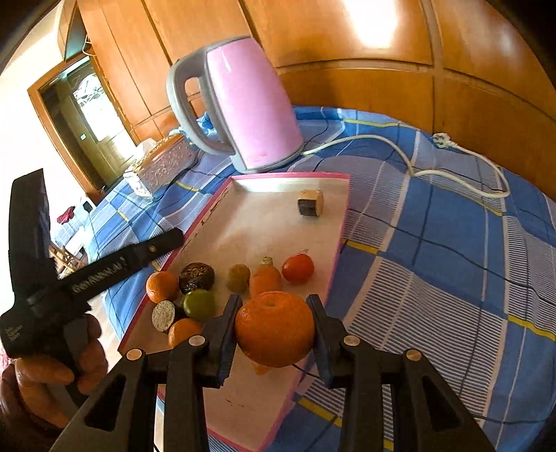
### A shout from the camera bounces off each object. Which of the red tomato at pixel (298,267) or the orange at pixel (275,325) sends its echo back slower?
the red tomato

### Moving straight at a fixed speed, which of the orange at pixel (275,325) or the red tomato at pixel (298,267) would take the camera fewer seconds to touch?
the orange

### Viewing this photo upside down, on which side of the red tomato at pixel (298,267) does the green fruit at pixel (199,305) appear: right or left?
right

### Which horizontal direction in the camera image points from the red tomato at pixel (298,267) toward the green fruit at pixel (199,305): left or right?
left

